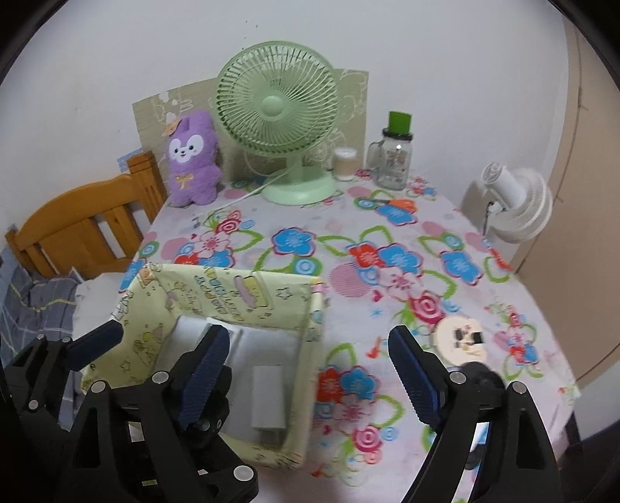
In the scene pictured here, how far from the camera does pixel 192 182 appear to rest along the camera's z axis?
460 millimetres

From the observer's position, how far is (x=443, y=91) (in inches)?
18.25

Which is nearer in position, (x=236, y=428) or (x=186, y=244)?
(x=236, y=428)

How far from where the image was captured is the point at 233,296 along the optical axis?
227 mm

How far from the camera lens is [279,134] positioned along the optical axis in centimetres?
34.5

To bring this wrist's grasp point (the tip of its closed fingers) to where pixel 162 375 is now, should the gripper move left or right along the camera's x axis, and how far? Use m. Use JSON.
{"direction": "left", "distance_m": 0.054}

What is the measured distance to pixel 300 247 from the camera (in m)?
0.379

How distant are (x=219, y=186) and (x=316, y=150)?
26.9cm

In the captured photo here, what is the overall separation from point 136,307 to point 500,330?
0.456 metres

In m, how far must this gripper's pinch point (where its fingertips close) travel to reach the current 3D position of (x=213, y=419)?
0.070

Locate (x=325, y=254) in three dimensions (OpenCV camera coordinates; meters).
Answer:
(0.026, -0.016, 0.360)

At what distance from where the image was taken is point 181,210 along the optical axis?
495mm

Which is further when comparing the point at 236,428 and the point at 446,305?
the point at 446,305

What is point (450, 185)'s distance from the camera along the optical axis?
2.290ft

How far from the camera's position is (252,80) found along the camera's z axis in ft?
0.922

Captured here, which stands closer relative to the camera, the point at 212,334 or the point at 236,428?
the point at 212,334

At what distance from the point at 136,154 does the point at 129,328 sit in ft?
1.724

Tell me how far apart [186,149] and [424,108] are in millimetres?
626

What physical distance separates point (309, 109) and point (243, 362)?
1.198ft

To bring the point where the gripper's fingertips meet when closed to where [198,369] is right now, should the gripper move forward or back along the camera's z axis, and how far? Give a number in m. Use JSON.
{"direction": "back", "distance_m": 0.052}

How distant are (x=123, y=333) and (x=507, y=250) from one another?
1536 mm

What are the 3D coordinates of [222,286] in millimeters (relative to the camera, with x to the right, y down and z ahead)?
(-83, 21, 221)

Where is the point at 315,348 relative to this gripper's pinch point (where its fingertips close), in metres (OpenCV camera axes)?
(0.004, 0.021, 0.029)

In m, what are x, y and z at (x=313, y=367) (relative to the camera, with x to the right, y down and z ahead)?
(0.004, 0.068, 0.149)

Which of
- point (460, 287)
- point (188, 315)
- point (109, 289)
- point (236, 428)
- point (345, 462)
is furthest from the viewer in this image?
point (109, 289)

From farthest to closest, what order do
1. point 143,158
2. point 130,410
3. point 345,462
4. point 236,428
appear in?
point 143,158
point 236,428
point 345,462
point 130,410

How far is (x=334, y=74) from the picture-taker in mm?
279
